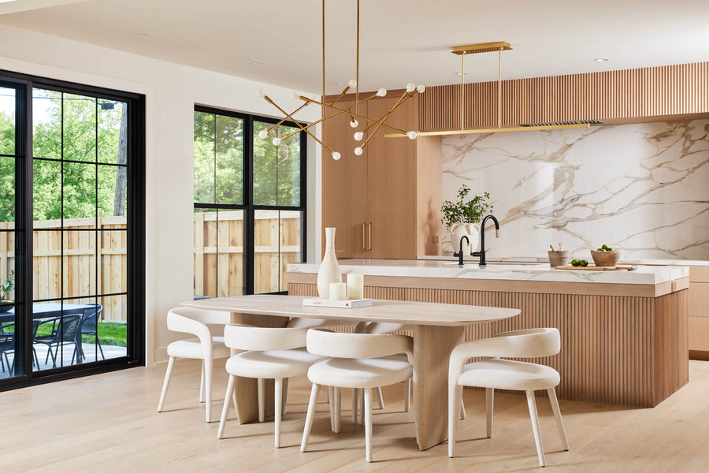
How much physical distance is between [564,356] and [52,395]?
10.9ft

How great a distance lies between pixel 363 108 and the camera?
7613 mm

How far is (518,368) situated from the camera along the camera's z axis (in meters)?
3.62

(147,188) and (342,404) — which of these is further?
(147,188)

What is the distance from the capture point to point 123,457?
142 inches

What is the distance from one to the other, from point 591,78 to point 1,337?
16.7 ft

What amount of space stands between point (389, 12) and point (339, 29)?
19.1 inches

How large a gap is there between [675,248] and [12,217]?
5.42 meters

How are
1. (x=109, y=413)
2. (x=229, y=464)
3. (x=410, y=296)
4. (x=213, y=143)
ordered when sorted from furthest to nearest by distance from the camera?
(x=213, y=143), (x=410, y=296), (x=109, y=413), (x=229, y=464)

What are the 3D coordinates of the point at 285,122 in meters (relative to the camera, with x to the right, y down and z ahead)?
(-0.68, -1.13, 7.56)

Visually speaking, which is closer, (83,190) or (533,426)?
(533,426)

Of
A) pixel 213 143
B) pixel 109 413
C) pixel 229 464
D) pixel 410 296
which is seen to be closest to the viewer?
pixel 229 464

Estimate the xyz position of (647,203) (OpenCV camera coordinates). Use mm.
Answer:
(2642, -294, 6863)

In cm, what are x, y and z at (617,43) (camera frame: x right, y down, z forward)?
(191, -140, 554)

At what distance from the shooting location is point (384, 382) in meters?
3.59

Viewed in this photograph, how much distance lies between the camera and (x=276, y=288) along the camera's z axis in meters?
7.50

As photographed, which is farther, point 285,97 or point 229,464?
point 285,97

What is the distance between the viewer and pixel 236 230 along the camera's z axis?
7059mm

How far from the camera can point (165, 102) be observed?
618 cm

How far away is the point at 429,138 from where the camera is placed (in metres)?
7.54

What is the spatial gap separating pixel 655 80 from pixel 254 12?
11.6 ft

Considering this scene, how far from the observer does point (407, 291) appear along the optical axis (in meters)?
5.37

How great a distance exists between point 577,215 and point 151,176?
3.86 metres
